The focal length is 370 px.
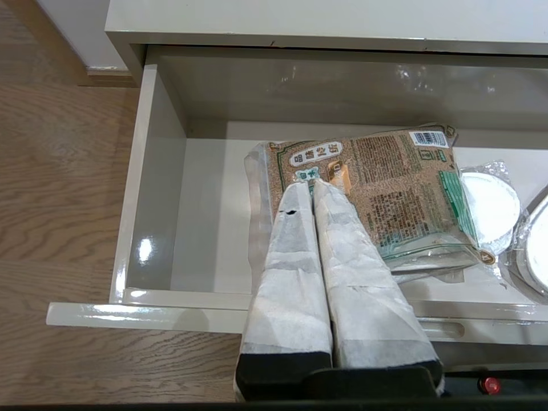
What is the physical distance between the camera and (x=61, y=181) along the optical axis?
99.8cm

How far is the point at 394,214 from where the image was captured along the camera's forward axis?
47.3cm

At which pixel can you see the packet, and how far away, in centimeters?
(489, 202), 50.8 centimeters

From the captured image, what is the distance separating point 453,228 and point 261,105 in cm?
30.1

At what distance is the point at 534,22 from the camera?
0.381 meters

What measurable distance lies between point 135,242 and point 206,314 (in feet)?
0.352

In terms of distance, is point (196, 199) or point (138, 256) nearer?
point (138, 256)

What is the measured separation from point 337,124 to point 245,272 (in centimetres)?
26.5

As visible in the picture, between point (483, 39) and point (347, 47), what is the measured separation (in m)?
0.136

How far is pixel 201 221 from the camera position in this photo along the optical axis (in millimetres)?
543

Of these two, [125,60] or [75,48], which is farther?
[75,48]

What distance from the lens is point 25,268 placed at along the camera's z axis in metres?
0.937

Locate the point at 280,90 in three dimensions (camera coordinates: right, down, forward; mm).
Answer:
(8, -150, 489)

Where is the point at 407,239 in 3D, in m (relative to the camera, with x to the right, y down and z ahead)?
(0.162, 0.041, 0.451)

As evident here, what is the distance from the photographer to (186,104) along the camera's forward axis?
1.758 feet

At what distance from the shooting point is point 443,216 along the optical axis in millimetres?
450

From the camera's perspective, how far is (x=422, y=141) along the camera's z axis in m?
0.517

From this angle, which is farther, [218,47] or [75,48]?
[75,48]
